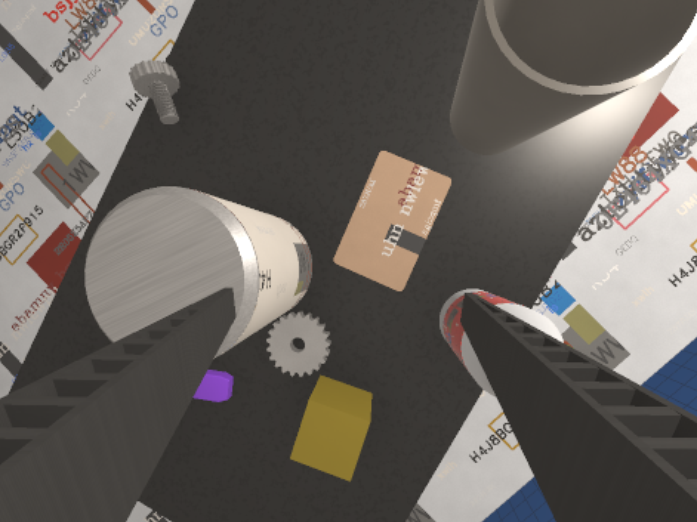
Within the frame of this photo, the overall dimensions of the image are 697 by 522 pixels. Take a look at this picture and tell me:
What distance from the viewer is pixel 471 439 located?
0.228 metres

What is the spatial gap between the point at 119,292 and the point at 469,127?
19.3 centimetres

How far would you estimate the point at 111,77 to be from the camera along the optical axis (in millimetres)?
246

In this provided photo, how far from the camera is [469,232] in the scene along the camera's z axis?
0.223 metres

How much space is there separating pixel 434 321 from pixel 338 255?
82mm

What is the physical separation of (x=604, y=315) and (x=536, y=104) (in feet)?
0.546

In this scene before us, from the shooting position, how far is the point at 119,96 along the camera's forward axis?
246 millimetres

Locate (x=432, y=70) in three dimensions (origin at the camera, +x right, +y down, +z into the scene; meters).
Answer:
(0.058, -0.131, 0.222)

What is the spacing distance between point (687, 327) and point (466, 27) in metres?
0.249

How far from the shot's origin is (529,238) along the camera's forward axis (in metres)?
0.219

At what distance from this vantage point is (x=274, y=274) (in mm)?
148

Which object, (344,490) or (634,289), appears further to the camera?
(344,490)

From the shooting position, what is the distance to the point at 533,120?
0.143m

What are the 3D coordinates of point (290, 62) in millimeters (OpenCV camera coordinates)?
(-41, -140, 231)

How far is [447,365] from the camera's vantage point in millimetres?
227
